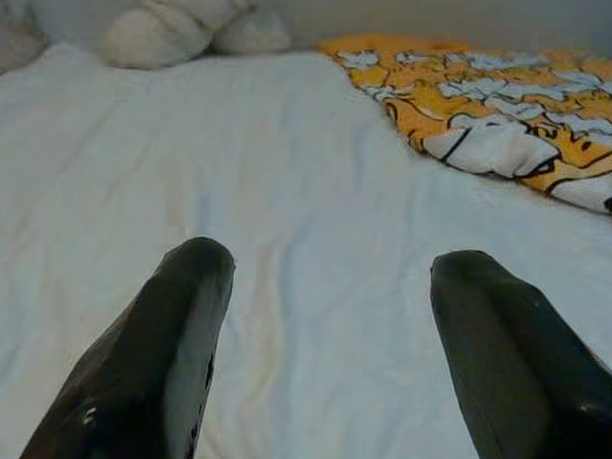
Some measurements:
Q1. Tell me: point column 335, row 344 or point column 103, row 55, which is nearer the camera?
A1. Point column 335, row 344, by the look of it.

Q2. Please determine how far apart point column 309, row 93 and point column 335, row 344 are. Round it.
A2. 64cm

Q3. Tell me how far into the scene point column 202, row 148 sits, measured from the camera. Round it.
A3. About 62cm from the camera.

